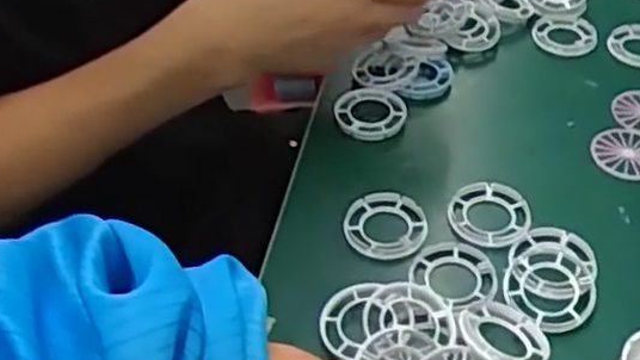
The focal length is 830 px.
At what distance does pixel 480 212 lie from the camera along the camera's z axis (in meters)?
0.541

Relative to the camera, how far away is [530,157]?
0.581m

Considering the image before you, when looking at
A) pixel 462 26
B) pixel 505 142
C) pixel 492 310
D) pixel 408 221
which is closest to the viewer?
pixel 492 310

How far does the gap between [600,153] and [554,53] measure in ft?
0.438

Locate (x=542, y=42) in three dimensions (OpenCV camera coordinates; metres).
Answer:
(0.186, -0.115, 0.679)

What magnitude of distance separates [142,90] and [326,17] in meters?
0.125

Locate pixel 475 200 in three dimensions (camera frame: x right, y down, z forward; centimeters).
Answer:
(10.3, 1.4, 53.8)

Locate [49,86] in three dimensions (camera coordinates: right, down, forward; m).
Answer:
(-0.158, -0.055, 0.494)

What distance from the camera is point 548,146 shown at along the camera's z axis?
1.912ft

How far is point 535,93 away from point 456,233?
169mm

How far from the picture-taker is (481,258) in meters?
0.494

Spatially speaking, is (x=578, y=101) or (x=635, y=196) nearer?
(x=635, y=196)

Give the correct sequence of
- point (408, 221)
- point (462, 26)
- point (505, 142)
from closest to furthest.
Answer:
point (408, 221)
point (505, 142)
point (462, 26)

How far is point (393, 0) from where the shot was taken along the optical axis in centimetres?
54.1

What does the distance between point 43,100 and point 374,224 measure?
0.701 ft

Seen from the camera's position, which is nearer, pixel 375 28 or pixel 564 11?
pixel 375 28

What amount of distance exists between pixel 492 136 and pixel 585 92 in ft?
0.297

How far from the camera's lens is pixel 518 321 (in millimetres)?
461

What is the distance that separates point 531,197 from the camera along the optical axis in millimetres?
554

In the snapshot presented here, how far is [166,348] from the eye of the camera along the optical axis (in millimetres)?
235

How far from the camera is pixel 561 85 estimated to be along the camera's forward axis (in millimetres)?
635

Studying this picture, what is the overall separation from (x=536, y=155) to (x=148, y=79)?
0.275 m

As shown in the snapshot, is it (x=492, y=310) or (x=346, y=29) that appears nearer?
(x=492, y=310)
